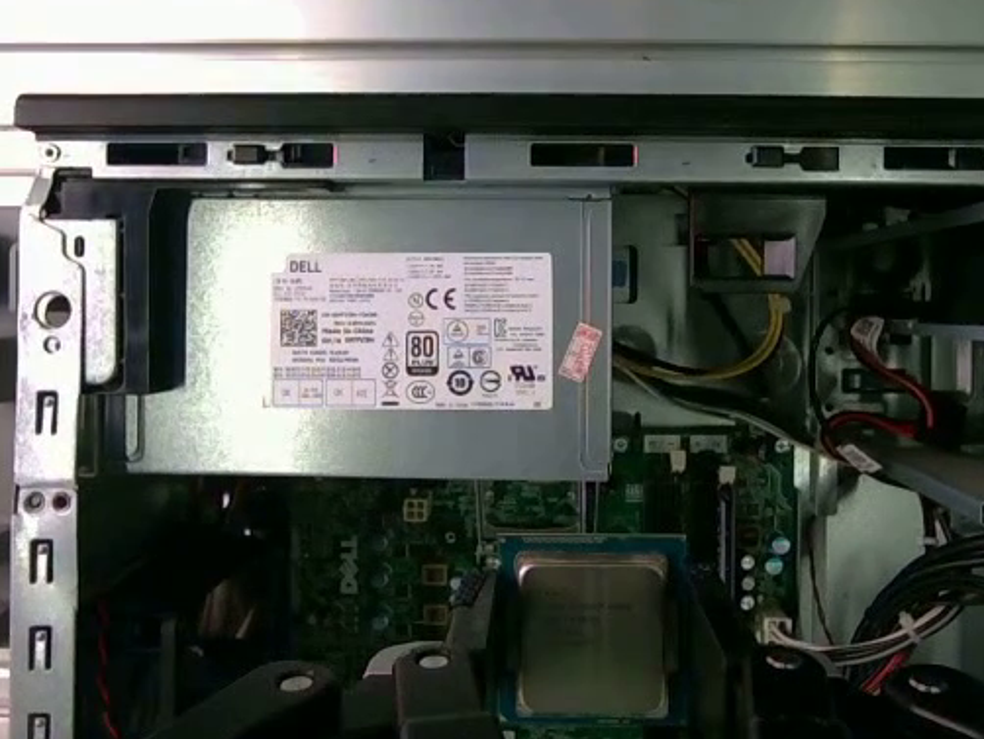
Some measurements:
Trimming a strip off just one side edge, which side, left or right, would you crop to cut out the cpu but keep the power supply?

Right.

After turning the printed photo 360 degrees, which side of the cpu is the power supply on, right or left?

Left.

